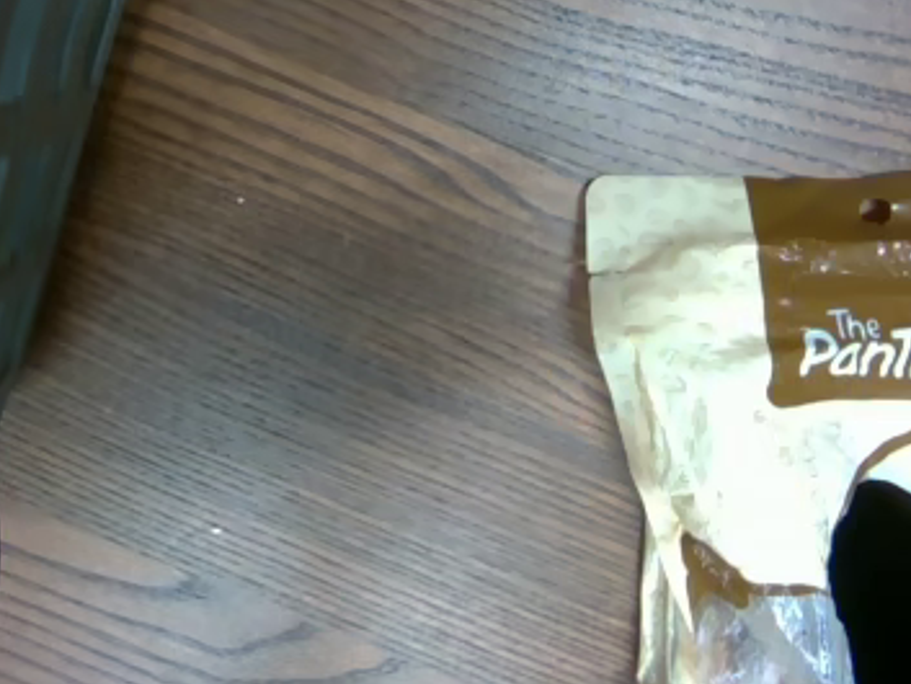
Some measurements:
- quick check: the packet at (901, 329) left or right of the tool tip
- right
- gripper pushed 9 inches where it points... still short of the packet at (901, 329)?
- no
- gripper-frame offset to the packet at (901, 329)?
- right by 5.3 inches / down by 1.8 inches / forward by 4.5 inches
